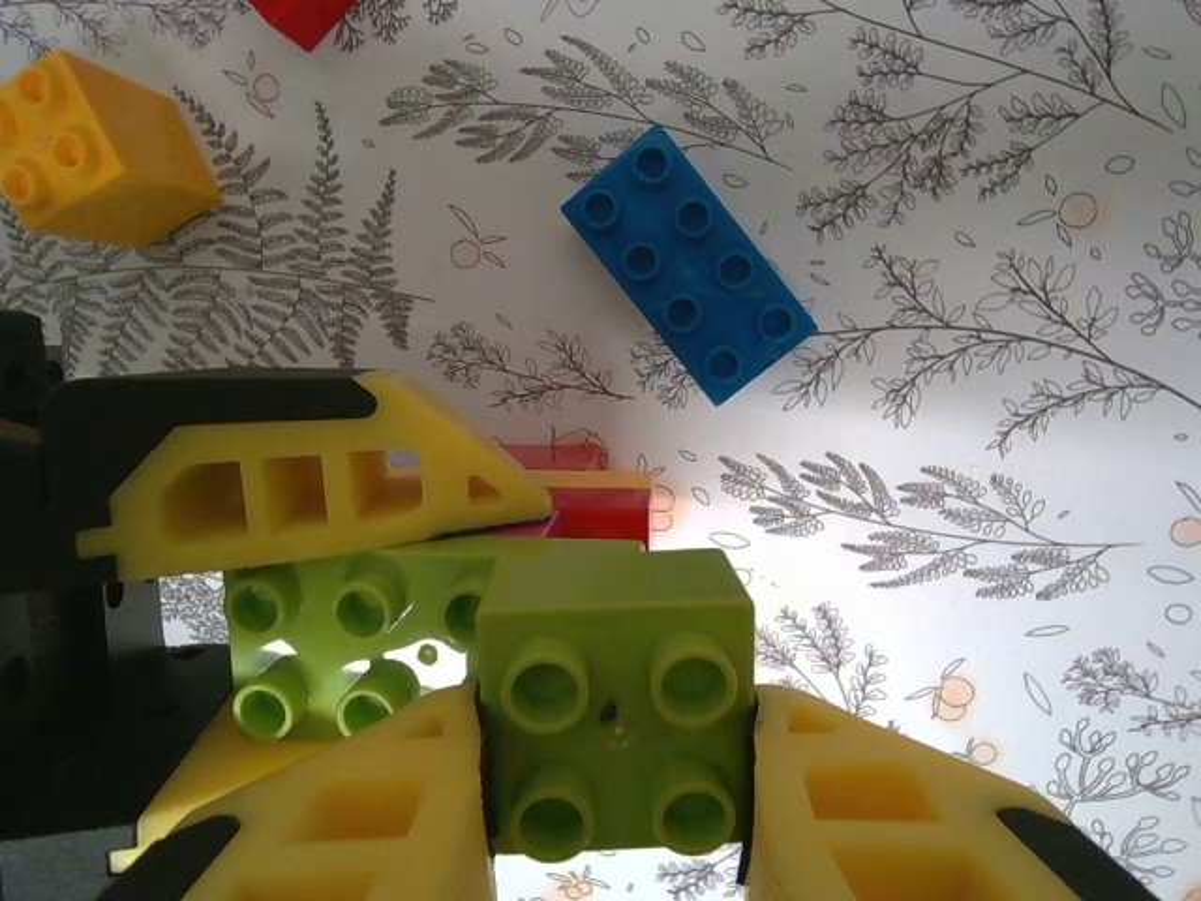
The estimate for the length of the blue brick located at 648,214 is 62 mm.
